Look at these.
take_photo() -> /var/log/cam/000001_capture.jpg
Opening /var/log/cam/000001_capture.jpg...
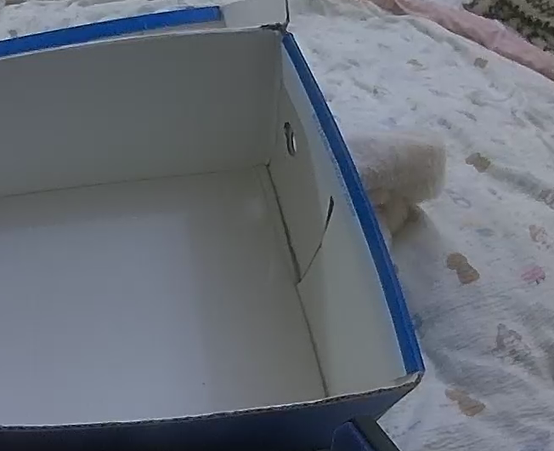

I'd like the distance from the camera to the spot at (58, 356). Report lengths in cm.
around 29.2 centimetres
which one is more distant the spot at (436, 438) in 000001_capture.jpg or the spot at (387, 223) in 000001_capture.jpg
the spot at (387, 223) in 000001_capture.jpg
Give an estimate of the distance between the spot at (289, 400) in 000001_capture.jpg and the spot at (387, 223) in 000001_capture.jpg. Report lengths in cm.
around 16.6 centimetres
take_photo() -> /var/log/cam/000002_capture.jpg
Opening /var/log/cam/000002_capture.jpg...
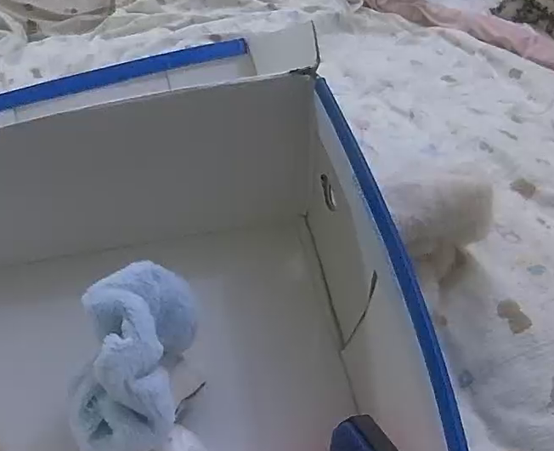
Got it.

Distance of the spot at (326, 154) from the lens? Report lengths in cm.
around 30.9 centimetres
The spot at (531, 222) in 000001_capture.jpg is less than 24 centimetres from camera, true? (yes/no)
no
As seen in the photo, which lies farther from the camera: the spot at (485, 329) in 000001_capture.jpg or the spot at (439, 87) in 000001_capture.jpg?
the spot at (439, 87) in 000001_capture.jpg
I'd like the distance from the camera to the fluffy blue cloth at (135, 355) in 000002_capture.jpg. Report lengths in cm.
around 19.8 centimetres
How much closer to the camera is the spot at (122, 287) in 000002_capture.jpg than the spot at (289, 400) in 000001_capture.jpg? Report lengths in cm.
7.4 centimetres
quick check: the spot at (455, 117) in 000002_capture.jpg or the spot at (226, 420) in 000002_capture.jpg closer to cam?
the spot at (226, 420) in 000002_capture.jpg
